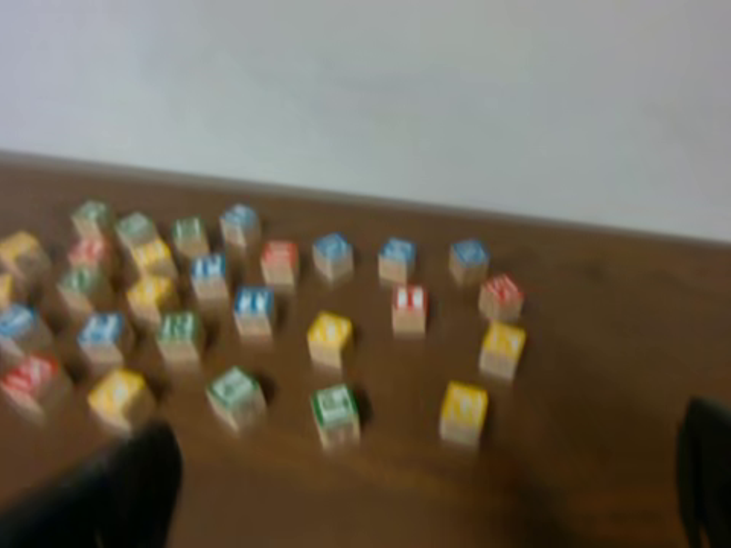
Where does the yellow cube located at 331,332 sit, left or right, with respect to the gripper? left
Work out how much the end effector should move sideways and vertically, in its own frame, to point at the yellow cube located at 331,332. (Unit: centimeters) 7 centimeters left / 15 centimeters down
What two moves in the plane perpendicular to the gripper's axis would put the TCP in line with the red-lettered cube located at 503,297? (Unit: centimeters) 8 centimeters right / 14 centimeters down
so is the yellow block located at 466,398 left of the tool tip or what no
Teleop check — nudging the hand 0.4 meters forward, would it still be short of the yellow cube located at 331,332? no
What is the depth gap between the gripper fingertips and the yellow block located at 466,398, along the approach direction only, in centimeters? approximately 23 centimeters
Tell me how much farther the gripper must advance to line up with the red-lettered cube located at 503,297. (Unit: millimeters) approximately 329 millimeters
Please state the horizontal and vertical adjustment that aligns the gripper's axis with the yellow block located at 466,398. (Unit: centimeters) 4 centimeters right / 17 centimeters down
